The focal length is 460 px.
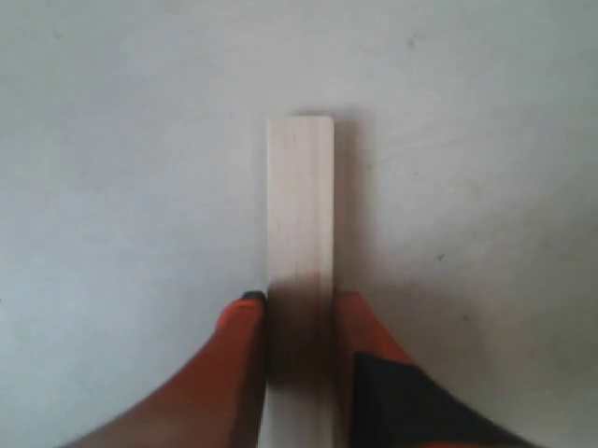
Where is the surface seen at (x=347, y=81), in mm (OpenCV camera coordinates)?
(14, -34, 130)

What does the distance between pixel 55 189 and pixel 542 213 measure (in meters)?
0.14

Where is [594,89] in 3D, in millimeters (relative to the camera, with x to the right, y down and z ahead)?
(81, -31, 127)

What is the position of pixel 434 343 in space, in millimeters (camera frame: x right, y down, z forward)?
(40, 40, 134)

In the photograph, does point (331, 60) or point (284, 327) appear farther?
point (331, 60)

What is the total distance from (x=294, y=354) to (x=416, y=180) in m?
0.07

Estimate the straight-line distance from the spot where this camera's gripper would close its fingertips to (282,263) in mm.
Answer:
18

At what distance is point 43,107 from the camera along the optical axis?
0.13 m

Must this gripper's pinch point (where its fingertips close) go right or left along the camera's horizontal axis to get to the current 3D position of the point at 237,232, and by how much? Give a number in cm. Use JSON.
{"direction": "left", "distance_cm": 1.9}

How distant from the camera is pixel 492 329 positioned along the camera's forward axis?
0.437ft

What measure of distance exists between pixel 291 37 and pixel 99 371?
0.11m

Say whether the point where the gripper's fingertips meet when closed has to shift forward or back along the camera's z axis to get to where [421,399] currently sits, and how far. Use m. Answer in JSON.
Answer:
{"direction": "back", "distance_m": 0.049}

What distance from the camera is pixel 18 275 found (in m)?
0.14

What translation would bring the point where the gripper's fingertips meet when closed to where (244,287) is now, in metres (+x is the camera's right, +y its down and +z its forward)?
(-0.017, -0.007, 0.016)

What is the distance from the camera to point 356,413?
67mm

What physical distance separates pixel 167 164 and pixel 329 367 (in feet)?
0.26

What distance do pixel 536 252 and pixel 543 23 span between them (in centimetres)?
6.3

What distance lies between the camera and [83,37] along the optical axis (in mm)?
131

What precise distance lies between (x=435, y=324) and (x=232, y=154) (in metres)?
0.08

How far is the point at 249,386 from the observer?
74 mm

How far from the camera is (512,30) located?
127 millimetres

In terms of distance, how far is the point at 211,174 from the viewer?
0.13 meters

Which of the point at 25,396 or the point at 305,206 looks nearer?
the point at 305,206

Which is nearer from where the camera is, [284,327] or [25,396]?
[284,327]

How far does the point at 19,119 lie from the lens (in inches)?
5.27
